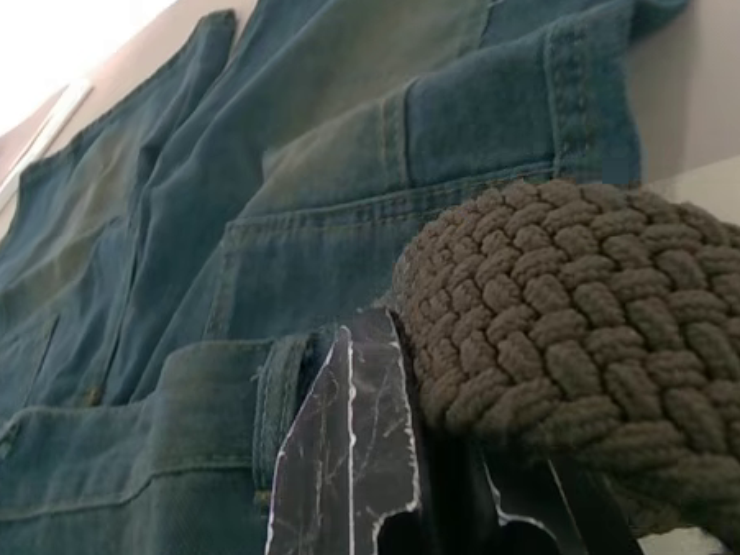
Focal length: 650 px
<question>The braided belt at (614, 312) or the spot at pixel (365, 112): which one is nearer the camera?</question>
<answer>the braided belt at (614, 312)</answer>
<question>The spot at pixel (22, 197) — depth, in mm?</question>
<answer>566 mm</answer>
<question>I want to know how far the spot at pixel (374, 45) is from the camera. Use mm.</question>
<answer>294 mm</answer>
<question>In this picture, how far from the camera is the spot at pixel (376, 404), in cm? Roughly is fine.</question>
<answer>7 cm</answer>
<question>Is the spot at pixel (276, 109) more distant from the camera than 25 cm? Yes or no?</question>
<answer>yes</answer>
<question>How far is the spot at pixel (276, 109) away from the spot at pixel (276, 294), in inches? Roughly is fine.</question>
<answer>5 in</answer>
